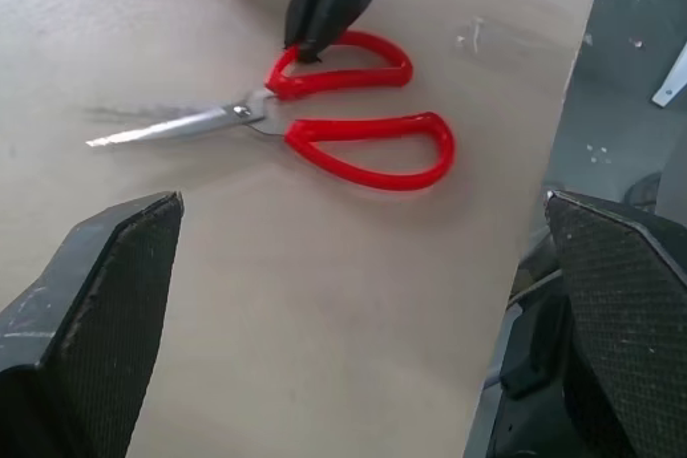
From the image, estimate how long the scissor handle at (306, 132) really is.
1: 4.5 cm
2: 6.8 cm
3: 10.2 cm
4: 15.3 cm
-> 2
